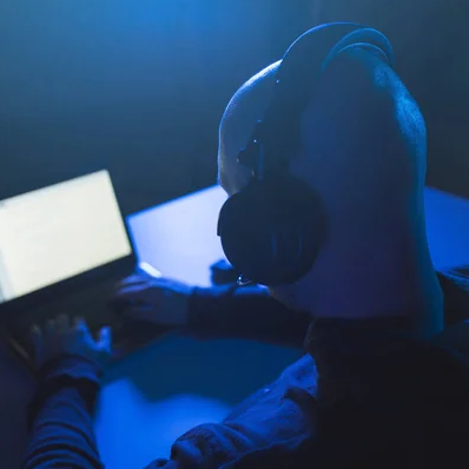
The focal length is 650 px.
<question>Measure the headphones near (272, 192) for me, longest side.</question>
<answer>roughly 9.4 inches</answer>
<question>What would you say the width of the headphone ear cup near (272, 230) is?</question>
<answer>roughly 3.8 inches</answer>
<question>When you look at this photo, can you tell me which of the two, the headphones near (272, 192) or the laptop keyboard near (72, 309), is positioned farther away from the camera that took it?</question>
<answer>the laptop keyboard</answer>
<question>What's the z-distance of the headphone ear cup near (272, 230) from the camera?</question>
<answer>roughly 23.4 inches</answer>
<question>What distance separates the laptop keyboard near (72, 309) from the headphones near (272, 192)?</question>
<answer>roughly 19.8 inches</answer>
